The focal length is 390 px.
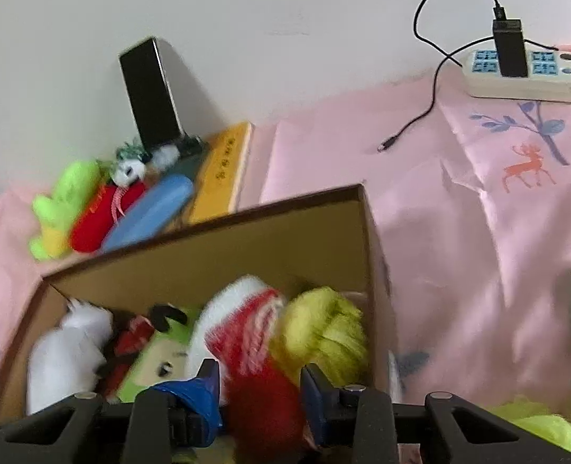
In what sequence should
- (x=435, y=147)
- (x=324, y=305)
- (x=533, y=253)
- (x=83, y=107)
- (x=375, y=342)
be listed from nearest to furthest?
(x=375, y=342)
(x=324, y=305)
(x=533, y=253)
(x=435, y=147)
(x=83, y=107)

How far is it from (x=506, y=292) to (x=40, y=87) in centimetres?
72.0

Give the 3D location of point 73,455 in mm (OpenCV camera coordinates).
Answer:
(-38, 39, 55)

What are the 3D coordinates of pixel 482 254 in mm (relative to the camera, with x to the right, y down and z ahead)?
(162, 15, 295)

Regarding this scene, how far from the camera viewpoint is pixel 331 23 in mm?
491

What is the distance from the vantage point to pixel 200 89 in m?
0.574

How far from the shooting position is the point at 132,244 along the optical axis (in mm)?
311

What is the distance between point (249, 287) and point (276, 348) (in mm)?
75

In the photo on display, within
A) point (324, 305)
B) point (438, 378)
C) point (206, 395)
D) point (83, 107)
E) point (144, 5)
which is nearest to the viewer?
point (206, 395)

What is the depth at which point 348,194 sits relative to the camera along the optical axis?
0.825 ft

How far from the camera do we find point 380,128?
47.6cm

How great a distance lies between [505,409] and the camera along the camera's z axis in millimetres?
201

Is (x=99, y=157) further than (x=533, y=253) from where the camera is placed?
Yes

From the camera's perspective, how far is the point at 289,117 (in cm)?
58.4

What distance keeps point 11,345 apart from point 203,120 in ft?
1.459

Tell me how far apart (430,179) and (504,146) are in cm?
9.7

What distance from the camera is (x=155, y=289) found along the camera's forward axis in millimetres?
338

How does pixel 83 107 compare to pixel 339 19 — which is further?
pixel 83 107

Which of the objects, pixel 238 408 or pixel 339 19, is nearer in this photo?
pixel 238 408

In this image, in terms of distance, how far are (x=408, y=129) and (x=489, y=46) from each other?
0.205 meters

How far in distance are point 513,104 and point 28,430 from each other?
53.2cm

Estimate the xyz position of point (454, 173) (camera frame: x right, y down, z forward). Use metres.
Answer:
(0.170, -0.061, 0.369)

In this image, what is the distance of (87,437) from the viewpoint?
0.213 ft
